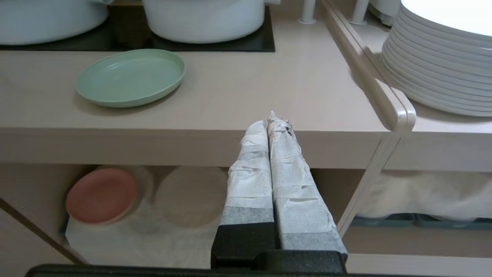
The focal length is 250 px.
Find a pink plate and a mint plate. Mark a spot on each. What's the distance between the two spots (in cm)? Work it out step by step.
Pink plate: pixel (100, 196), depth: about 76.3 cm
Mint plate: pixel (130, 77), depth: about 47.3 cm
Difference in the image plane: about 37.7 cm
Depth difference = 76.3 - 47.3 = 29.0 cm
Total distance = sqrt(difference in the image plane^2 + depth difference^2) = sqrt(37.7^2 + 29.0^2) = 47.6 cm
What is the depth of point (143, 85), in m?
0.451
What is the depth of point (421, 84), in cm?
39.4
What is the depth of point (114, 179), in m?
0.799
